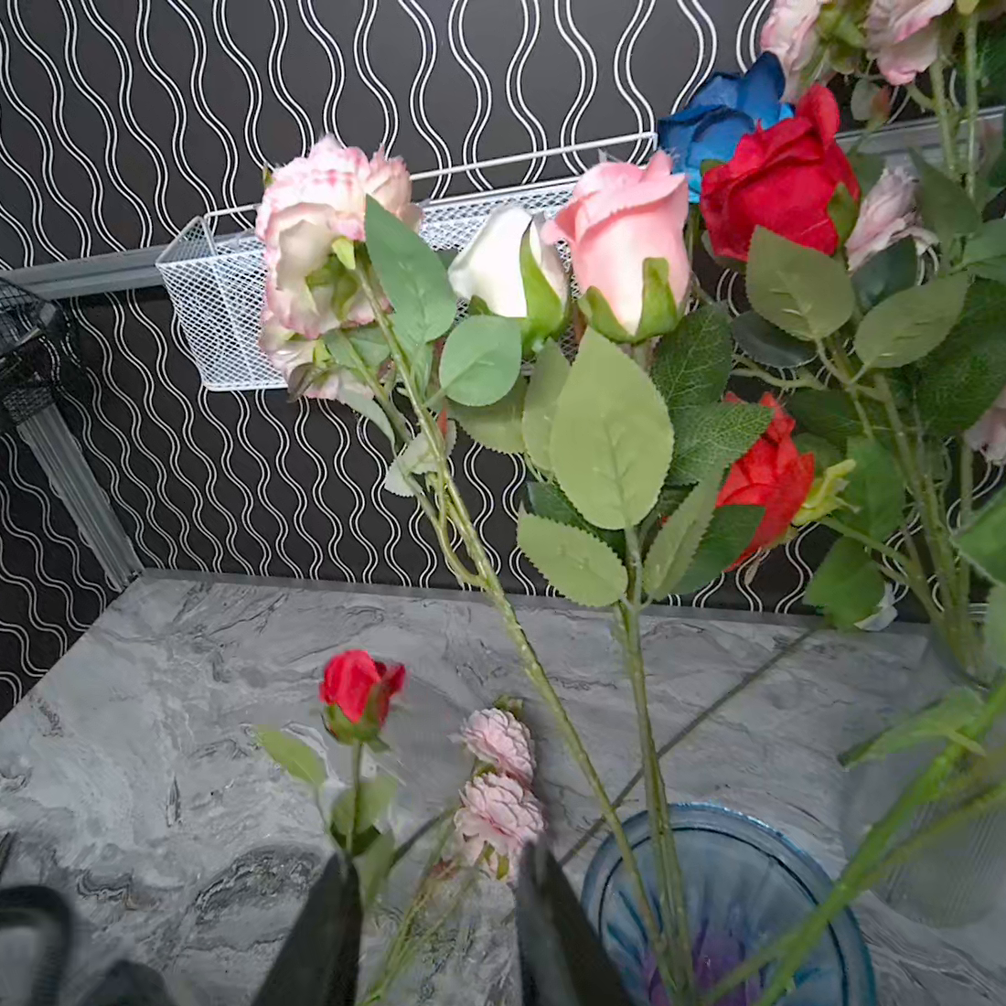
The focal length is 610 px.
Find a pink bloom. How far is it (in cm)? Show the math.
Pixel: (497, 737)
Opposite edges: (467, 720), (533, 761)
Span in the image = √((533 - 467)² + (761 - 720)²) = 78 px
True span ≈ 6.3 cm
Depth = focal length · true span / span in the image = 610 · 6.3 / 78 = 49.3 cm
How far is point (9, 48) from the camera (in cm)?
57.8
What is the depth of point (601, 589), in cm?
24.4
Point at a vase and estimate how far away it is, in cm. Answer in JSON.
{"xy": [754, 882], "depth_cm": 25.8}
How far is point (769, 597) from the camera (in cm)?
64.9
